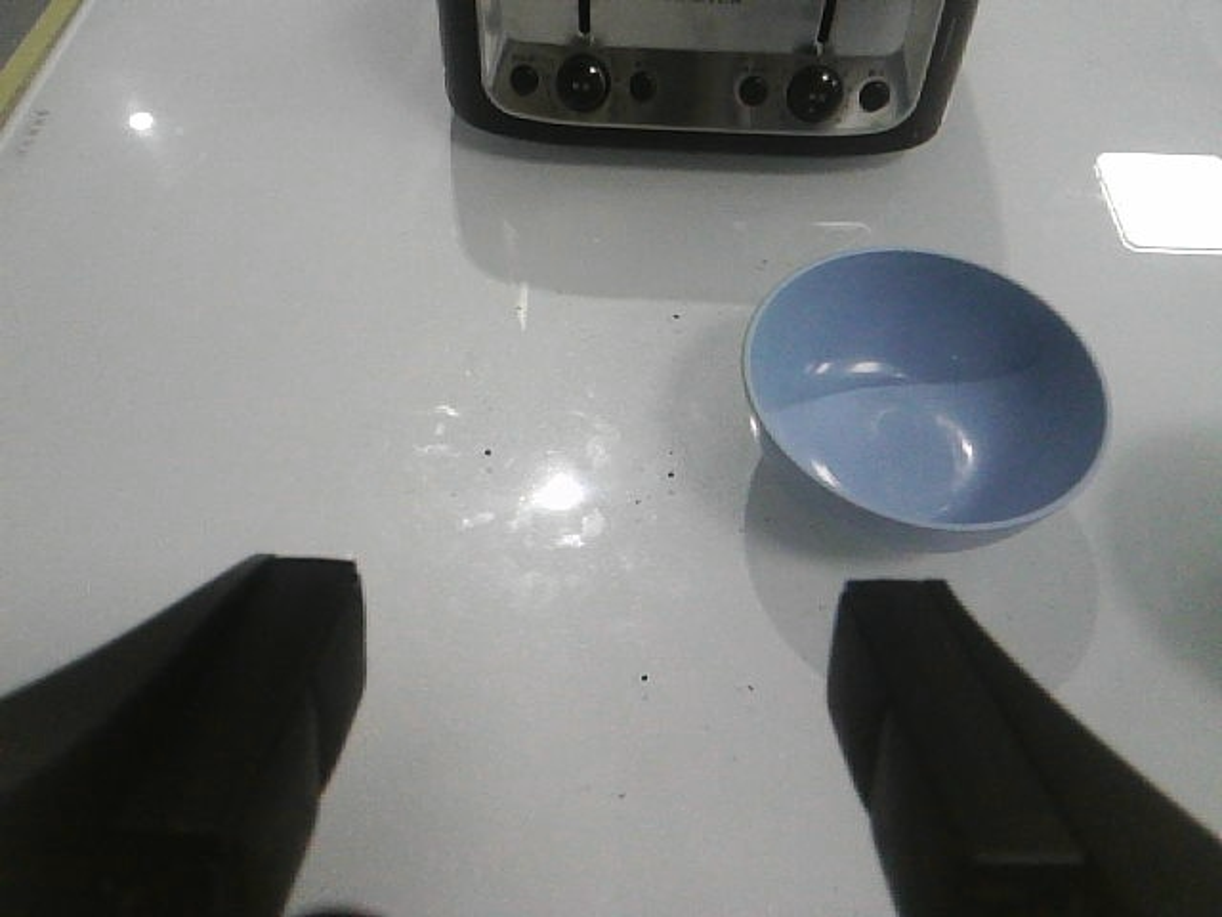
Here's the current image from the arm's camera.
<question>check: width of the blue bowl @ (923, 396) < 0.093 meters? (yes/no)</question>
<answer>No.</answer>
